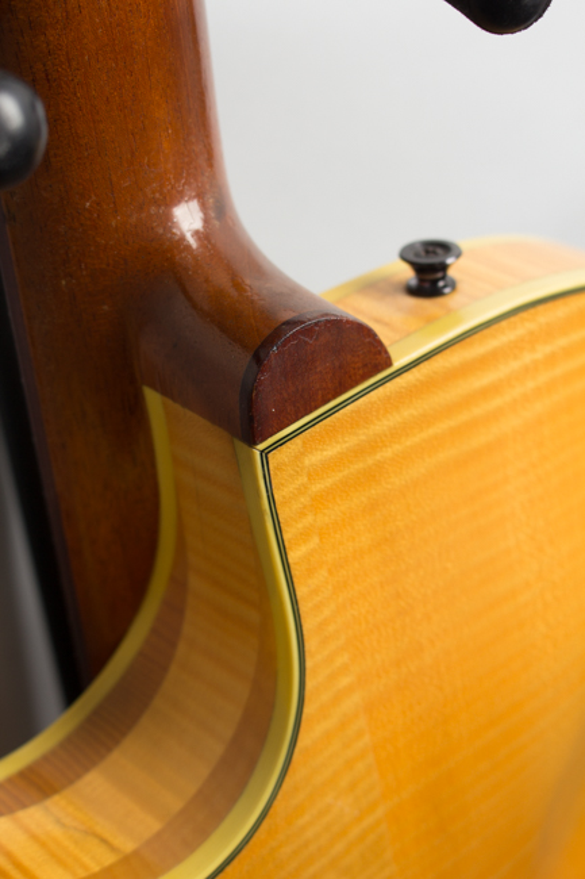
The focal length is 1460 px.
The physical width of the black object at top @ <431, 267> comes out to 0.014 m.
The black object at top @ <431, 267> lies at roughly 0.346 m from the camera.
